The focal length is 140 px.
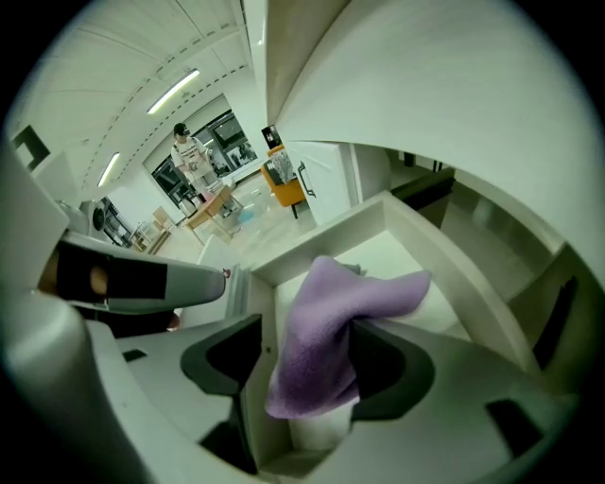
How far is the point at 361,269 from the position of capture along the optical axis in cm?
18.0

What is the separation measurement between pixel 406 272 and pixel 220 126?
15.762 feet

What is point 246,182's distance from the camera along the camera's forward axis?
3.465m

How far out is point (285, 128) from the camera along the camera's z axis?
1.130 feet

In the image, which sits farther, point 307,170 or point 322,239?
point 307,170

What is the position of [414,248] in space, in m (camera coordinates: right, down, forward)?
(0.127, 0.004, 0.140)

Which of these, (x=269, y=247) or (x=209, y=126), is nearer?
(x=269, y=247)

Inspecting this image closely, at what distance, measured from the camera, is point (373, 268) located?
0.172m

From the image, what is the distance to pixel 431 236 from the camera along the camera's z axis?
0.103 meters

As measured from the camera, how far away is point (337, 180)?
19.3 cm

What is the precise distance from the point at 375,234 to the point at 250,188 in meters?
3.163

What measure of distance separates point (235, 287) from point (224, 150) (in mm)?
4659

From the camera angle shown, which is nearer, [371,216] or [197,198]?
[371,216]

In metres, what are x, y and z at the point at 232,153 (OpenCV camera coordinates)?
(-2.018, -2.572, 3.399)

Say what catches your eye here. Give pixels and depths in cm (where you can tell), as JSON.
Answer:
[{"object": "open drawer", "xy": [321, 236], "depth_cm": 18.1}, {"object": "purple cloth", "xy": [333, 301]}]

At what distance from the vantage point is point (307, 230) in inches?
44.42

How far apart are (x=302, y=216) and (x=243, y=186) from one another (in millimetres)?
2743

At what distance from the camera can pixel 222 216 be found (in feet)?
7.211
